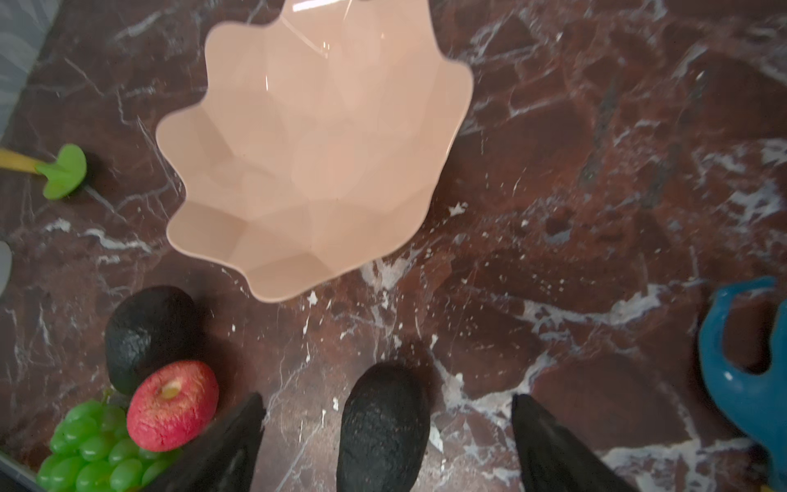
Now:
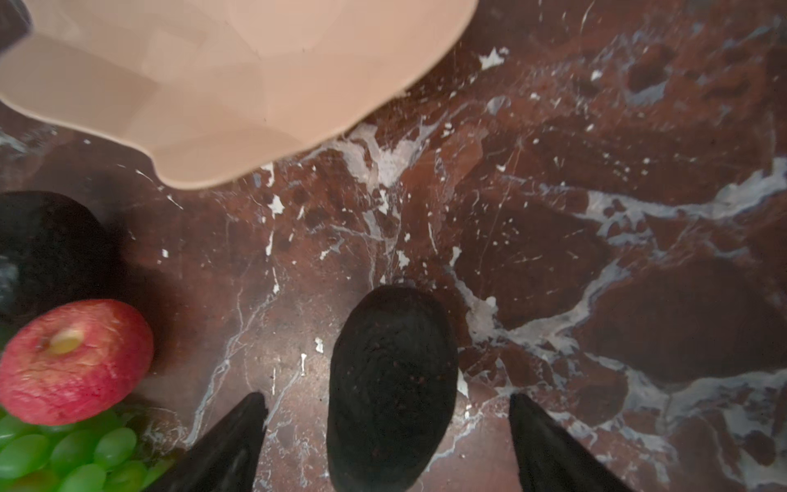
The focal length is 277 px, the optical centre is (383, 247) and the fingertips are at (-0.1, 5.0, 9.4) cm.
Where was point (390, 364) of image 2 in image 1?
[378, 419]
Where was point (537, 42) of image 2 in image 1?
[486, 200]
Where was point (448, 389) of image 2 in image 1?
[418, 438]
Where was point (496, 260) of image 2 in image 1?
[462, 346]
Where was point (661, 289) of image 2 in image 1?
[580, 375]
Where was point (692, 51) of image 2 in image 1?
[585, 211]
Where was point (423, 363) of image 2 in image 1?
[400, 418]
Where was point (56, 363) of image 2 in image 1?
[165, 404]
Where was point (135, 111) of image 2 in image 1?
[236, 243]
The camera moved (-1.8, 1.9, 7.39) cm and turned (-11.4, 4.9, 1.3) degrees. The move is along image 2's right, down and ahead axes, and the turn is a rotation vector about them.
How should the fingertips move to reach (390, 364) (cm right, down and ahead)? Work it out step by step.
In image 1: (378, 419)
Lens distortion: small
Corrected for the turn = (378, 419) rotated by (11.4, -4.9, -1.3) degrees = (359, 351)
Shift in x = 359 - 390 = -31 px
Pixels from centre = 359 - 383 = -24 px
Depth = (focal length * move right - pixels from centre * move ahead) / shift = (277 * (-1.8) - (-24) * 7.39) / (-31) = (-498.6 - (-177.36)) / (-31) = -321.24 / (-31) = 10.4 cm
Right of the camera ~ 0.3 cm
Down from the camera ~ 4.1 cm
From the fingertips = (right, down, depth) - fingertips = (0.3, 4.1, 10.4) - (-0.1, 5.0, 9.4) = (0.4, -0.9, 1.0) cm
If I closed now, would that point be between the fingertips? maybe
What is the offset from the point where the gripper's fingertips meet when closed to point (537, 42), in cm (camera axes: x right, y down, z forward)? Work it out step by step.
In image 1: (486, 200)
Lens distortion: small, but non-square pixels can throw off triangulation
Depth by eye ~ 14.4 cm
Right of the camera ~ 8.1 cm
Down from the camera ~ -10.0 cm
From the fingertips = (right, down, depth) - fingertips = (8.1, -10.0, 14.4) - (-0.1, 5.0, 9.4) = (8.2, -15.0, 5.0) cm
If I closed now, would that point be between the fingertips? no
